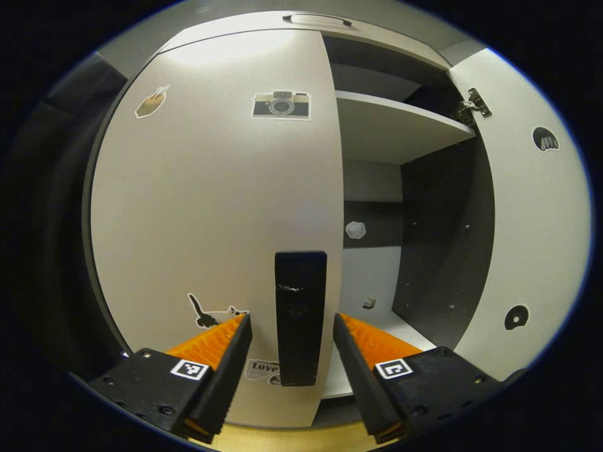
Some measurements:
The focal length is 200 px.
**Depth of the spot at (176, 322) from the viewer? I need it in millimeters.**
139

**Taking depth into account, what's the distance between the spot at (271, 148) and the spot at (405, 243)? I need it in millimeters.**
415

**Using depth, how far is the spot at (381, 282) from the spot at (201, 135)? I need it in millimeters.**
497

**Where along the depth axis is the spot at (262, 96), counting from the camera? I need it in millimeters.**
134

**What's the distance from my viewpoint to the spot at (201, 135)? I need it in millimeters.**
131

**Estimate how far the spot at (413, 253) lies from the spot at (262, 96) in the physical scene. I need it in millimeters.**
431

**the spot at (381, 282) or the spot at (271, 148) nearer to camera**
spot at (271, 148)

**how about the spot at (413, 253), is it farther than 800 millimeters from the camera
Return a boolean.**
false

